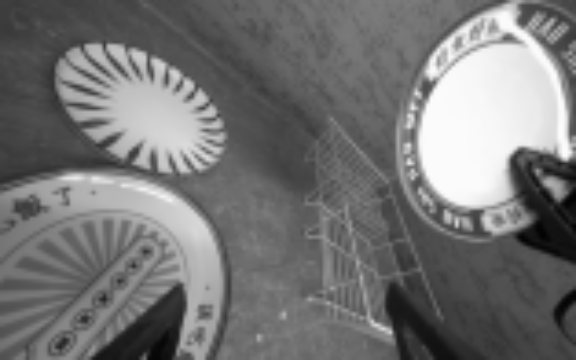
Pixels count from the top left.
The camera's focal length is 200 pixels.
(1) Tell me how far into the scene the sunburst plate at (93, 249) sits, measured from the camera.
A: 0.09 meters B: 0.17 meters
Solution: B: 0.17 meters
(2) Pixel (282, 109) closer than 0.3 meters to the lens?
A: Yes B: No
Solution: B: No
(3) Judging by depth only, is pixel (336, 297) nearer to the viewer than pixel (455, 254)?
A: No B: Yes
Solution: B: Yes
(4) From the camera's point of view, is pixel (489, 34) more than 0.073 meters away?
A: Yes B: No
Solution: A: Yes
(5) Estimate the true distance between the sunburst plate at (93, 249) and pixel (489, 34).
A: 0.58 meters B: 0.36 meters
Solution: B: 0.36 meters
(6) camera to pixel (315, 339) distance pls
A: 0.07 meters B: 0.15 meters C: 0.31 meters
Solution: C: 0.31 meters
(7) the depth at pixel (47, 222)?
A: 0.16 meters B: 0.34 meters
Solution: A: 0.16 meters
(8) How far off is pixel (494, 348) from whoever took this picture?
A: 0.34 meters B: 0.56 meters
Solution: B: 0.56 meters
